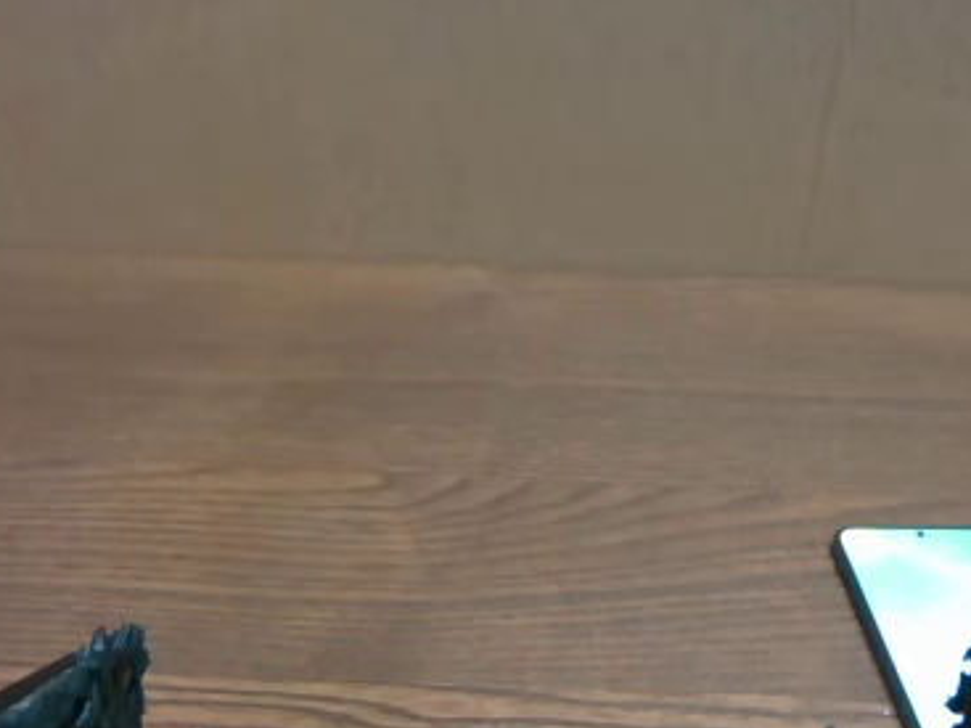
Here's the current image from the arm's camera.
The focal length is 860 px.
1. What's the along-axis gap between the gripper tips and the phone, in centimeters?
About 19.9 cm.
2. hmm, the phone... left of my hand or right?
Right for the phone.
